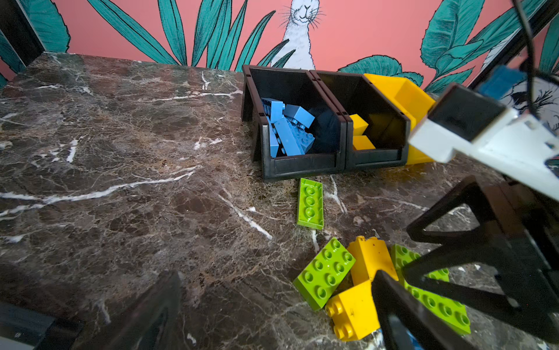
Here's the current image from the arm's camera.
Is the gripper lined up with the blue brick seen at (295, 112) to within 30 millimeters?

No.

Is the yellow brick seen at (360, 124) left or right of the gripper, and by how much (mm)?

161 millimeters to the right.

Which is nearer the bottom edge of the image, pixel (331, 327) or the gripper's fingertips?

Pixel (331, 327).

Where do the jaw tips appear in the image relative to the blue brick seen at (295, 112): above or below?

Below.

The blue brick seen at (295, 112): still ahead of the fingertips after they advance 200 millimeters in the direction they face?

Yes.

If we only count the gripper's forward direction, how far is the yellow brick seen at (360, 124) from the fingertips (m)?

Approx. 0.287 meters.

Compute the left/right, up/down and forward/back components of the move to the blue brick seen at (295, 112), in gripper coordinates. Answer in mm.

38 millimeters to the right, 24 millimeters up, 246 millimeters forward.

